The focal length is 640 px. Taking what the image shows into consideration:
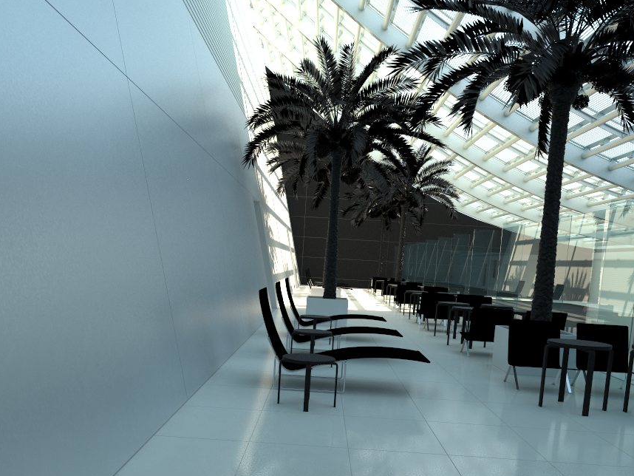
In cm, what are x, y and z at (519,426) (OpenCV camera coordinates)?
(203, 187, 629)

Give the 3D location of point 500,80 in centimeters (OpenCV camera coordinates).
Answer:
(527, -443, 1967)

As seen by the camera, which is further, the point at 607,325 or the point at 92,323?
the point at 607,325

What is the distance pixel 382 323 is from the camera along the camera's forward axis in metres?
16.9

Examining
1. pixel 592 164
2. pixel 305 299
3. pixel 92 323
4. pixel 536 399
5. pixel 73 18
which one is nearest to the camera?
pixel 92 323

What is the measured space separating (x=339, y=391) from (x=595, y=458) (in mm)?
2948

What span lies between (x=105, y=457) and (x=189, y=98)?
7.14m

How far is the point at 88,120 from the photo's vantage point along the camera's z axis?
515 centimetres

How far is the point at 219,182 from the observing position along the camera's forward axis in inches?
469

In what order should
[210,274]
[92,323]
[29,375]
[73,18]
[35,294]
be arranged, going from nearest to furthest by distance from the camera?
[29,375]
[35,294]
[92,323]
[73,18]
[210,274]

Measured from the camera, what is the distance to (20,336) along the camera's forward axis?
3.28 m

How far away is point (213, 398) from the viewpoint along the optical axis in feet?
21.9

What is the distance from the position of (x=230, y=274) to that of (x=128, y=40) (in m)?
4.94

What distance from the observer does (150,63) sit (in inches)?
309

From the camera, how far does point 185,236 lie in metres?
7.99

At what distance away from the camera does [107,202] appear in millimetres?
5200

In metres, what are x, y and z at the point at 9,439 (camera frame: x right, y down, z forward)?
(-1.48, 0.96, 2.95)

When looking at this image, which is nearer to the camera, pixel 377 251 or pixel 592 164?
pixel 592 164

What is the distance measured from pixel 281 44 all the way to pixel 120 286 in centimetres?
3093

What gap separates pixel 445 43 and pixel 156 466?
8.03m

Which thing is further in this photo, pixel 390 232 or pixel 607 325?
pixel 390 232

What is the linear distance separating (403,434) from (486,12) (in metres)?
6.75

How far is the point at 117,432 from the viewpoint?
435 cm
